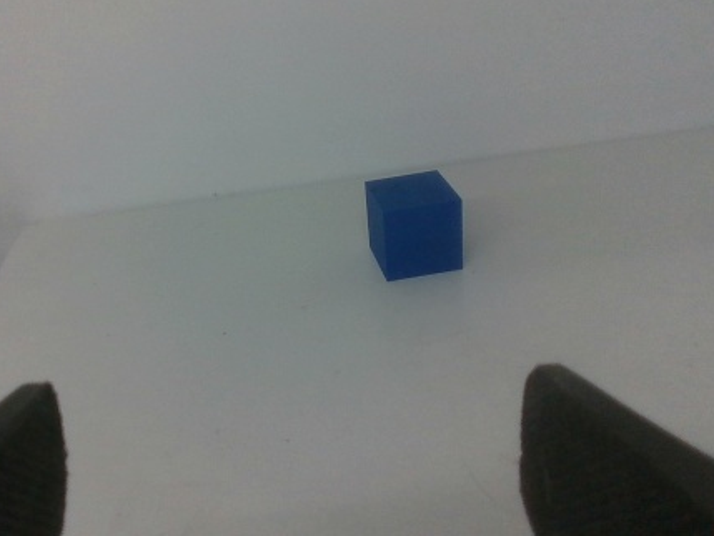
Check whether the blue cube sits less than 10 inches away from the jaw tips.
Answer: No.
